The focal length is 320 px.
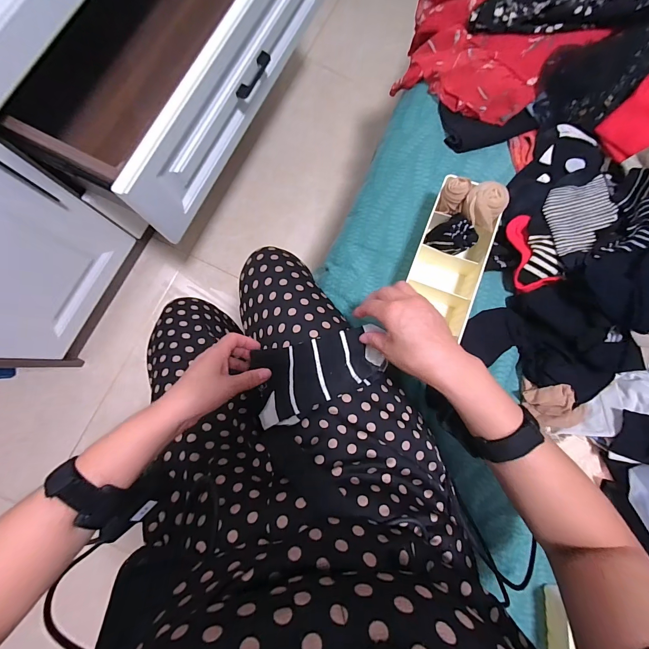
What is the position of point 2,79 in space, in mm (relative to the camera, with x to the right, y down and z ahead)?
(-457, -352, 496)

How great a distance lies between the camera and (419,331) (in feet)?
1.01

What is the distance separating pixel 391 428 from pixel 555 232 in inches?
14.71

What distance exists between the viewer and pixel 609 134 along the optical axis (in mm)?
454

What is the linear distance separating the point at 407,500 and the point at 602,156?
0.59 metres

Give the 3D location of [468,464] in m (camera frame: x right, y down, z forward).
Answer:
(0.206, 0.197, 0.441)

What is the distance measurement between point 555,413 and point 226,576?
0.43 metres

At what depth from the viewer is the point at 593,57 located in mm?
454

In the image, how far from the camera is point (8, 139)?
0.54 meters

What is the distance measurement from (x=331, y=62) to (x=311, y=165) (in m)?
0.34

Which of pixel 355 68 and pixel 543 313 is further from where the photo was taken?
pixel 355 68

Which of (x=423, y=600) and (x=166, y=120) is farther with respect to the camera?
(x=166, y=120)

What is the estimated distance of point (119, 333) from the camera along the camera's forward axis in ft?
3.27

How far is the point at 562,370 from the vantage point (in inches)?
16.22

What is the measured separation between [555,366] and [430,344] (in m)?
0.25

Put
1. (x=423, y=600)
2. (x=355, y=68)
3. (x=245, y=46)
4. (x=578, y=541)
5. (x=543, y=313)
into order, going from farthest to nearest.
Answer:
(x=355, y=68) > (x=245, y=46) > (x=543, y=313) > (x=578, y=541) > (x=423, y=600)

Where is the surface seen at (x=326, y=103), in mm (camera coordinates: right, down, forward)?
(14, -748, 1084)

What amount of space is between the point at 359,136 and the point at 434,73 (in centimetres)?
53.5

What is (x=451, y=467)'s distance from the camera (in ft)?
1.50

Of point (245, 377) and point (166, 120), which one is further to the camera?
point (166, 120)

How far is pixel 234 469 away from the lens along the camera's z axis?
0.38 meters

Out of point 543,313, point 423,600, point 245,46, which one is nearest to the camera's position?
point 423,600

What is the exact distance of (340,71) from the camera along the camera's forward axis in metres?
1.04
